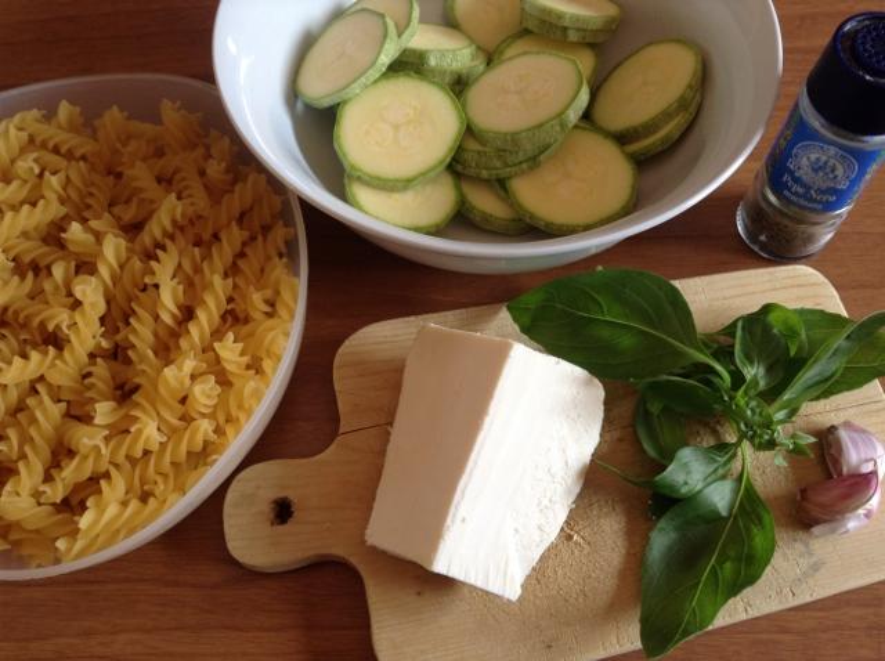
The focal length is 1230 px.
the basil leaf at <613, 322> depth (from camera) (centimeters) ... 48
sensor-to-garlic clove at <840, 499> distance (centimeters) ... 46
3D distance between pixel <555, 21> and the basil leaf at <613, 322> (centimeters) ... 14
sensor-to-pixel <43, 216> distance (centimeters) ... 49
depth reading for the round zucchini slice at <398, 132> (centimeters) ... 50
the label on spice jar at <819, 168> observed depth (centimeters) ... 48
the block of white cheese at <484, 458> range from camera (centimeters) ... 46
